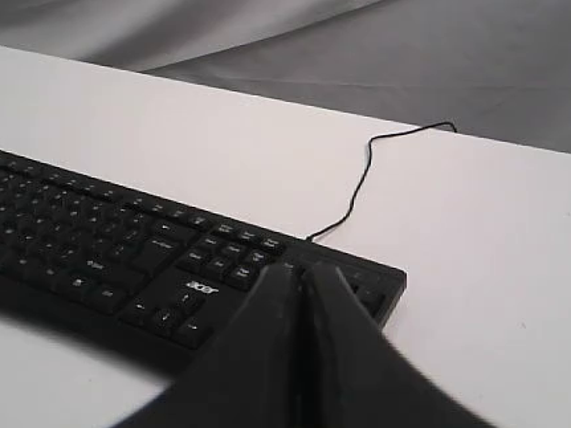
Q: the depth at the point at column 64, row 403? In inches, please.
A: Roughly 14.6 inches from the viewpoint.
Q: Check: the keyboard at column 66, row 237 nearer than 40 inches to camera?
A: Yes
Q: Compared with the point at column 260, row 11, is the point at column 274, row 252 farther from the camera?
A: No
Q: From where this photo was taken, how far away is the point at column 530, row 282? In inches, please.
A: Maybe 19.1 inches.
Q: How far does the point at column 527, row 334 lie from the point of view of this shot? In inches, please.
A: Close to 17.2 inches.
